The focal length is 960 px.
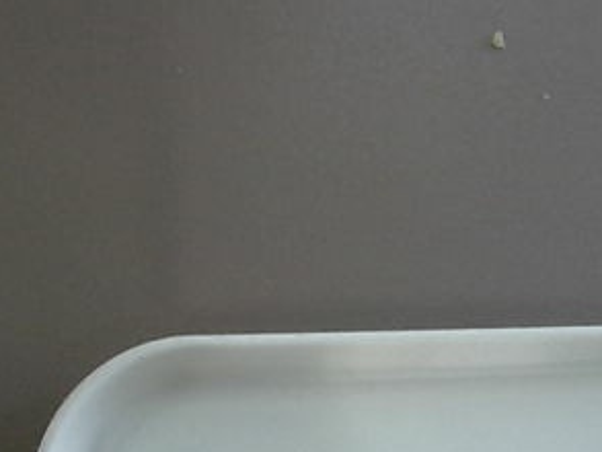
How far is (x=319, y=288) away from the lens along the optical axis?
0.23 metres

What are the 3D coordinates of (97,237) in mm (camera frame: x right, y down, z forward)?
(-48, 3, 225)

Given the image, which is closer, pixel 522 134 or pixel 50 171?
pixel 50 171

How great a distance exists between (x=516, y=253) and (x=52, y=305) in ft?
0.38

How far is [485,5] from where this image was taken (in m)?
0.26

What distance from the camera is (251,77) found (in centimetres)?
24.2

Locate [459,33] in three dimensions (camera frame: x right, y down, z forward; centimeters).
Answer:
(4.1, -5.0, 25.6)

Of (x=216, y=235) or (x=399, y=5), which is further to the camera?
(x=399, y=5)

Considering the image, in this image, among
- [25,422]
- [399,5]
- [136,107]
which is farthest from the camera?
[399,5]

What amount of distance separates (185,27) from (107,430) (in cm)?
10.1

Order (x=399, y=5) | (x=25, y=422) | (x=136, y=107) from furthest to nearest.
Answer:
1. (x=399, y=5)
2. (x=136, y=107)
3. (x=25, y=422)

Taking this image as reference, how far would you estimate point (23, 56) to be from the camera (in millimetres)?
231

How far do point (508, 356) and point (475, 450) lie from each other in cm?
2.4

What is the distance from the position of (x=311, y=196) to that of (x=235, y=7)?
53 mm

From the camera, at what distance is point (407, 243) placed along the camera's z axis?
0.24 meters

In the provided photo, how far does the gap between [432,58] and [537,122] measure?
0.03 m

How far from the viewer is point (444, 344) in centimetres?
23.0

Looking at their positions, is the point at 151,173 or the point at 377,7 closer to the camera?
the point at 151,173

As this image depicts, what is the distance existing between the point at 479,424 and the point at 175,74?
0.371ft

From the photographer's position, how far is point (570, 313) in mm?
244

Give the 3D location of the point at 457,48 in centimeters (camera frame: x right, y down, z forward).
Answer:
(4.1, -4.6, 25.5)

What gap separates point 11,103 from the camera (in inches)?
8.97

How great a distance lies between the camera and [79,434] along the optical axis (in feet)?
0.68
